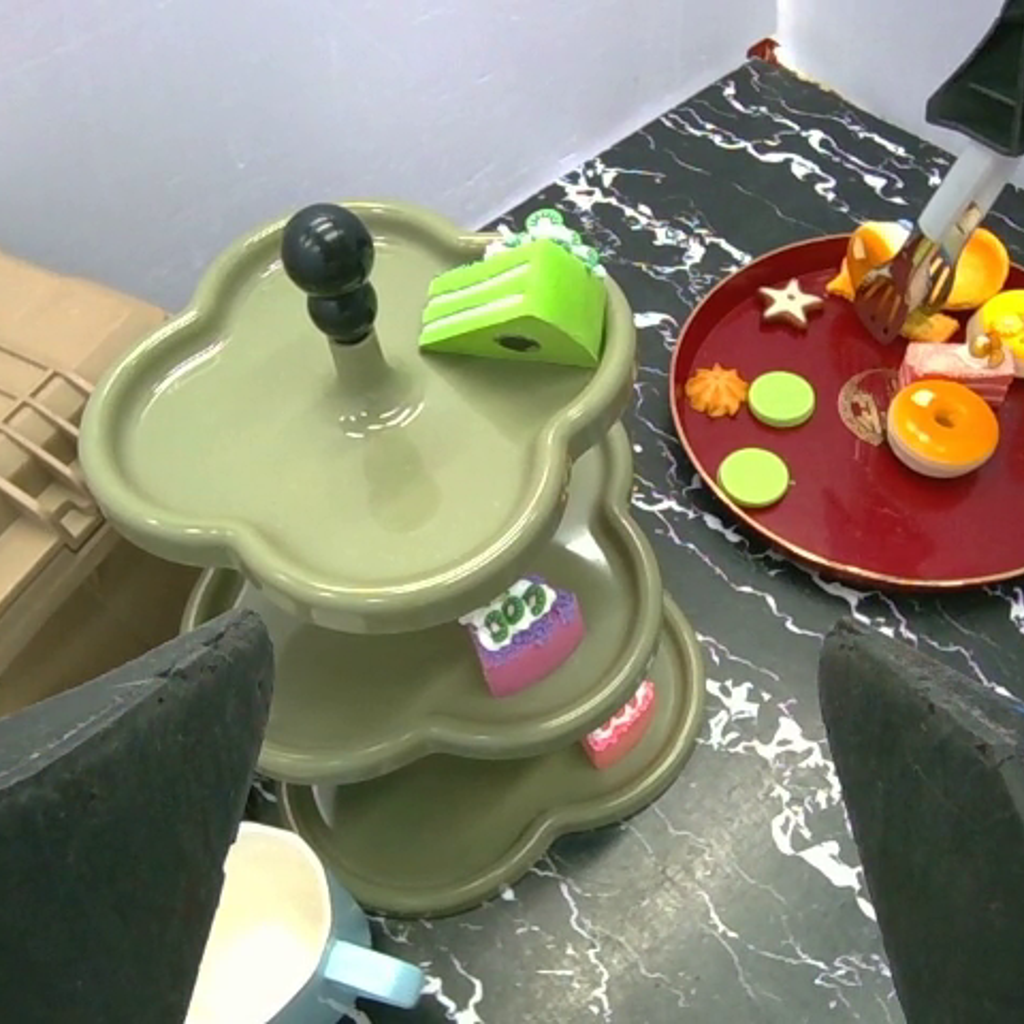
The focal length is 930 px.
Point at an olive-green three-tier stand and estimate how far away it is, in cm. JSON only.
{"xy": [376, 478], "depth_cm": 32.4}
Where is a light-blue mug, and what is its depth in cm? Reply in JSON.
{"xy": [289, 971], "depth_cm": 36.4}
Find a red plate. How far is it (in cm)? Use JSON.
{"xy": [890, 528], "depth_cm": 57.4}
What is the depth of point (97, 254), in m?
0.60
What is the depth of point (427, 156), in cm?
71.6
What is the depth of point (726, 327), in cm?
67.8
